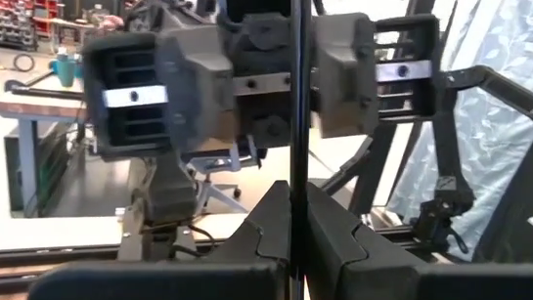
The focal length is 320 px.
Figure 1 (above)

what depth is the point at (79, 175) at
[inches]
86.6in.
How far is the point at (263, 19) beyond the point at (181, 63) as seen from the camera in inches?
1.2in.
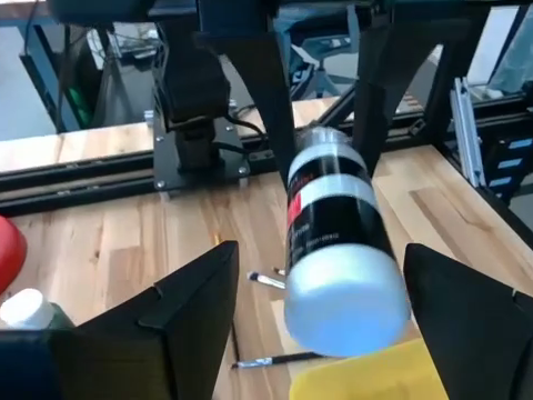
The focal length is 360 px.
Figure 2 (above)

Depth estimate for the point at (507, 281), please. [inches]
15.0in.
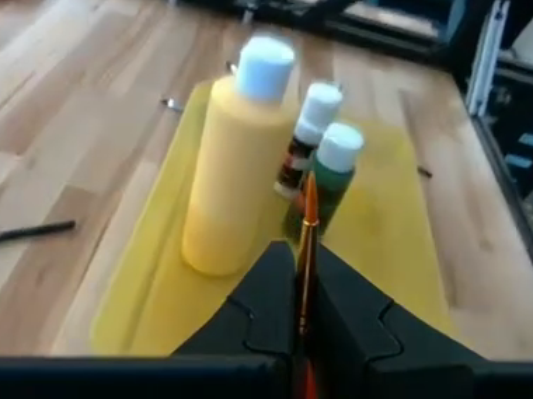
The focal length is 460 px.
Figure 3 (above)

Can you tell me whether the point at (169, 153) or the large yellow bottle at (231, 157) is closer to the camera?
The large yellow bottle at (231, 157).
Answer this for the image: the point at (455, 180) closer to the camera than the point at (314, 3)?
Yes.
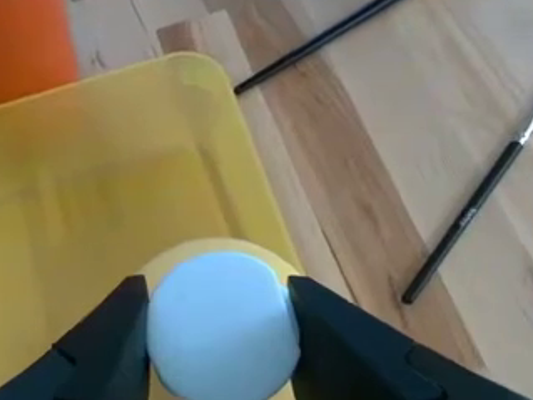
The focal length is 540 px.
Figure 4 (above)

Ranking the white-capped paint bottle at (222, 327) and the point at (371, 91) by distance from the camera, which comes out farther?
The point at (371, 91).
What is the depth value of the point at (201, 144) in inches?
11.5in.
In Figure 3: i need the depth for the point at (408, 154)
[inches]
19.3in.
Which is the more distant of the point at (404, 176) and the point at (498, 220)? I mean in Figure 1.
The point at (404, 176).
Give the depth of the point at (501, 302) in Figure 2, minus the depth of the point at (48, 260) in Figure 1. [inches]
-16.7in.
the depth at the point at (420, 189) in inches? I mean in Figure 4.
11.6in.
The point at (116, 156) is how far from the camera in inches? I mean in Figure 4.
11.1in.
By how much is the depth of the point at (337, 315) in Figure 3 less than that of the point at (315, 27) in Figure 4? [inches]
10.3in.
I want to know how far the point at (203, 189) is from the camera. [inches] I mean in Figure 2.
20.6in.
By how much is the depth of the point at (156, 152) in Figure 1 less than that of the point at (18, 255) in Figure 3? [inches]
4.9in.
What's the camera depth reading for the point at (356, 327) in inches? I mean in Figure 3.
2.6in.
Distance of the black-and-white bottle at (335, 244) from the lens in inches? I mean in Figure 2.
3.8in.
